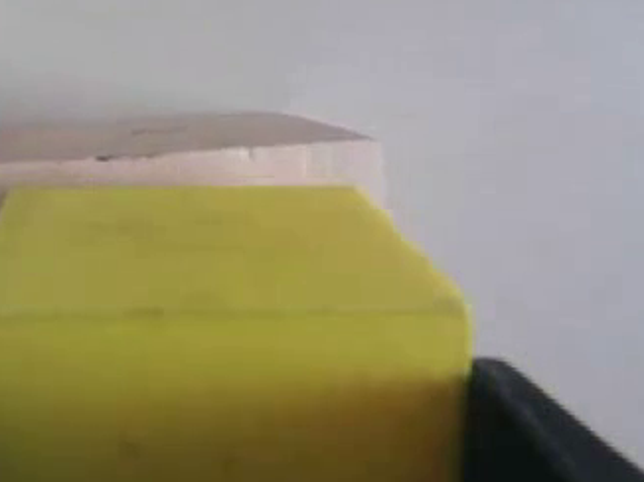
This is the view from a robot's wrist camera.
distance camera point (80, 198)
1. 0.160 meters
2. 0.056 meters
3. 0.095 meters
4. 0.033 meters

1. 0.160 meters

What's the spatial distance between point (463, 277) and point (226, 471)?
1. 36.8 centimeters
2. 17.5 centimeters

2. 17.5 centimeters

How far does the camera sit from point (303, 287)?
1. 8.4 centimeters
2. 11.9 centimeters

2. 11.9 centimeters

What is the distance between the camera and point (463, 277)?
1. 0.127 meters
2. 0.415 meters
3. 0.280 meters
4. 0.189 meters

3. 0.280 meters

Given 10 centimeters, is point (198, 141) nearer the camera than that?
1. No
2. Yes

1. No

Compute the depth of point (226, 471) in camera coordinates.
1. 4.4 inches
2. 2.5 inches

1. 4.4 inches

